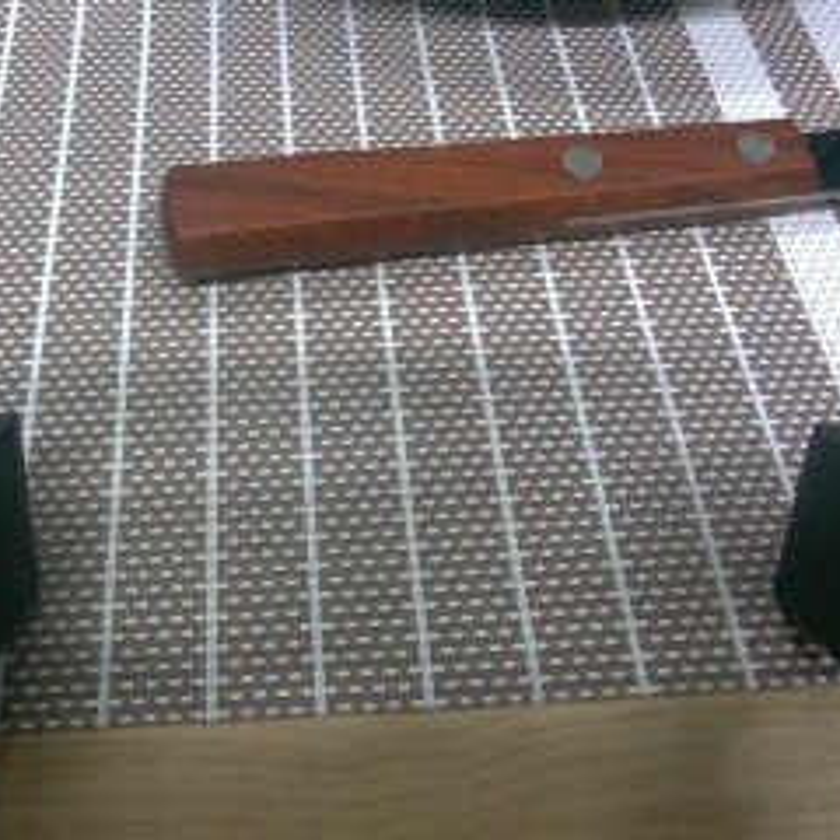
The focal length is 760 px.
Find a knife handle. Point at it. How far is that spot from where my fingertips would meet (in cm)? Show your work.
Where the fingertips would meet: pixel (400, 470), depth ~ 11.4 cm
Knife handle: pixel (323, 208), depth ~ 10.9 cm
Ahead = object depth - fingertip depth = 10.9 - 11.4 = -0.5 cm
Right of the fingertips ~ -1.1 cm
Down from the fingertips ~ -3.8 cm
Total distance = sqrt(ahead**2 + right**2 + down**2) = sqrt((-0.5)**2 + (-1.1)**2 + (-3.8)**2) = 4.0 cm
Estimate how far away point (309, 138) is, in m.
0.132
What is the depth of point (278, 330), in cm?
11.4
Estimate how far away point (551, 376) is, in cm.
11.0
